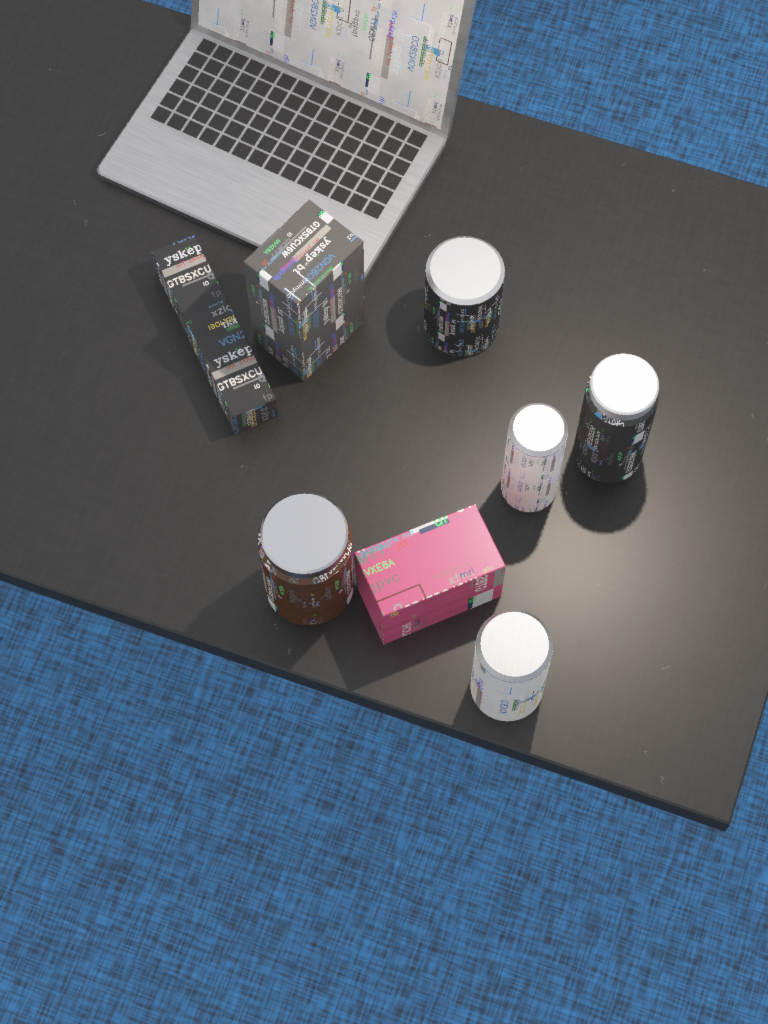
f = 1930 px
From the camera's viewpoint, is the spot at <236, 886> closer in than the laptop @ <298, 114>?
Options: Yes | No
No

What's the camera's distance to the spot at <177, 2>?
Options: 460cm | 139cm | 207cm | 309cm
309cm

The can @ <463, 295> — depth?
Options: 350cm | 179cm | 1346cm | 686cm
179cm

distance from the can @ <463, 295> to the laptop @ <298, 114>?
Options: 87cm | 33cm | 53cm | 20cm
33cm

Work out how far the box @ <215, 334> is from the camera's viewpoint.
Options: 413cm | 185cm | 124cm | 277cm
185cm

